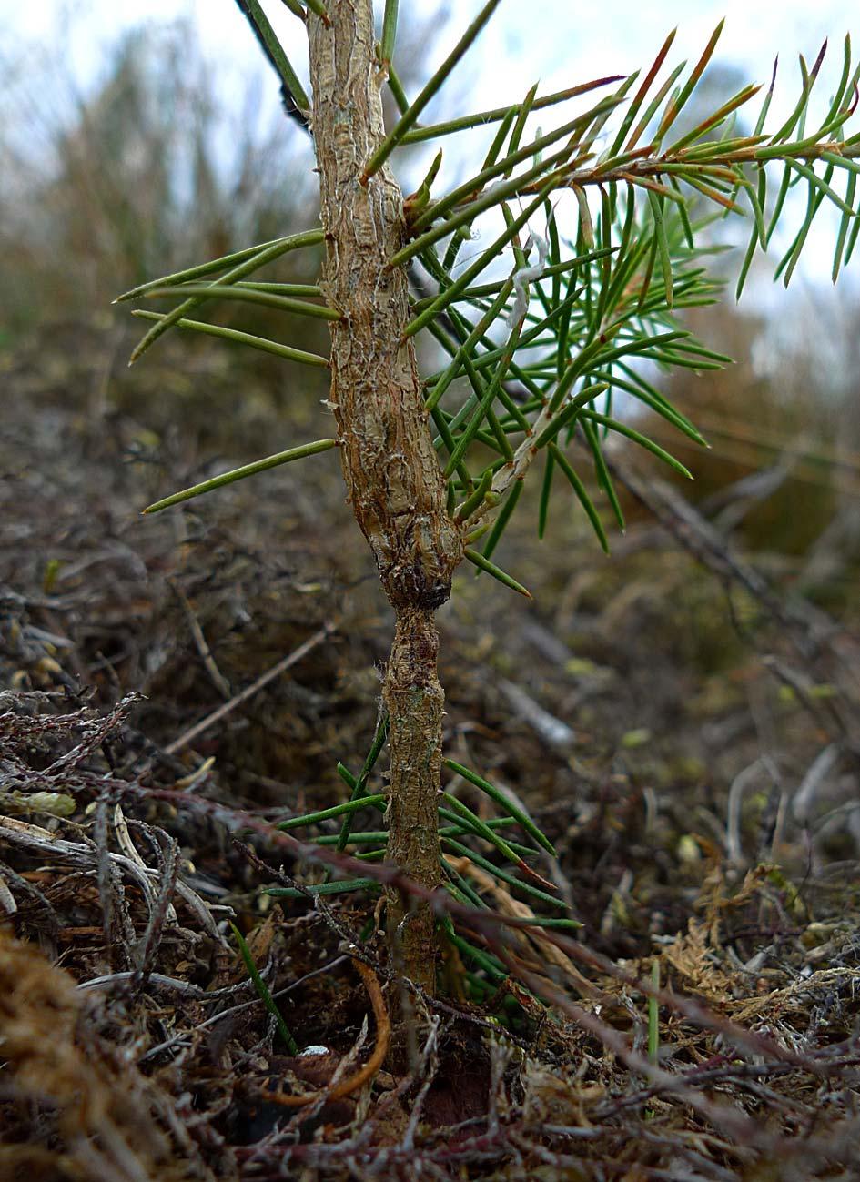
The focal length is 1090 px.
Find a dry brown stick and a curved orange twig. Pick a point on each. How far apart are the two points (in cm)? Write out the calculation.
Dry brown stick: at (249, 691), depth ~ 15.3 cm
Curved orange twig: at (368, 1065), depth ~ 10.1 cm
Difference across the image ~ 3.6 cm
Depth difference = 15.3 - 10.1 = 5.2 cm
Total distance = sqrt(difference across the image**2 + depth difference**2) = sqrt(3.6**2 + 5.2**2) = 6.3 cm
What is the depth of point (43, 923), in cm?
11.3
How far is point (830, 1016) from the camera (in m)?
0.115
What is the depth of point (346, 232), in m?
0.102
